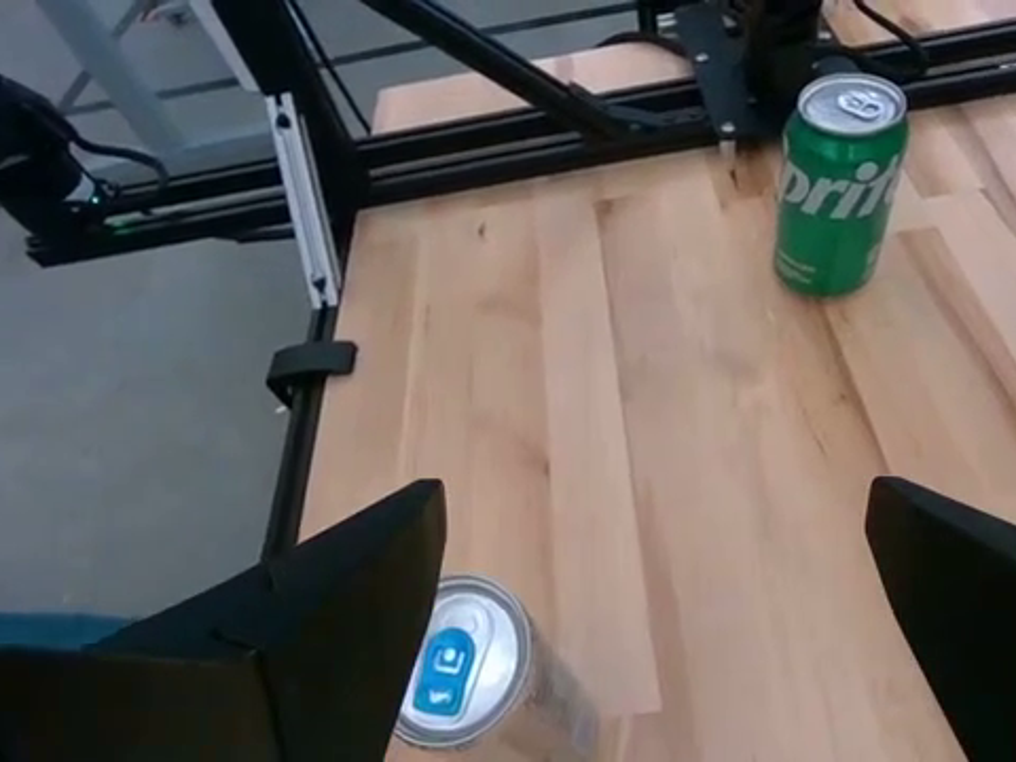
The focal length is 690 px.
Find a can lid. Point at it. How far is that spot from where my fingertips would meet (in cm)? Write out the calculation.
Where the fingertips would meet: pixel (666, 502), depth: about 10.9 cm
Can lid: pixel (851, 104), depth: about 36.0 cm
Ahead = object depth - fingertip depth = 36.0 - 10.9 = 25.1 cm
Right of the fingertips: about 12.3 cm
Down from the fingertips: about -16.7 cm
Total distance = sqrt(ahead^2 + right^2 + down^2) = sqrt(25.1^2 + 12.3^2 + (-16.7)^2) = 32.6 cm
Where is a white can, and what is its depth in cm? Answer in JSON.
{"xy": [500, 705], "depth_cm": 20.0}
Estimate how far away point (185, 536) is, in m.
1.414
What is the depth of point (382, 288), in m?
0.511
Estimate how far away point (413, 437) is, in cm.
42.7
